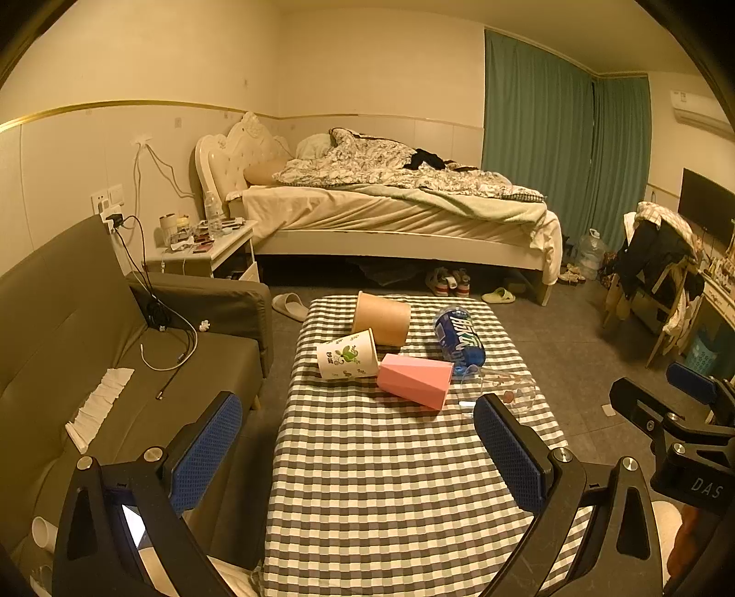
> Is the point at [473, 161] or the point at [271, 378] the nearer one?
point at [271, 378]
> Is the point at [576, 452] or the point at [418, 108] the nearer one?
point at [576, 452]
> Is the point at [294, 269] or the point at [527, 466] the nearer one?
point at [527, 466]
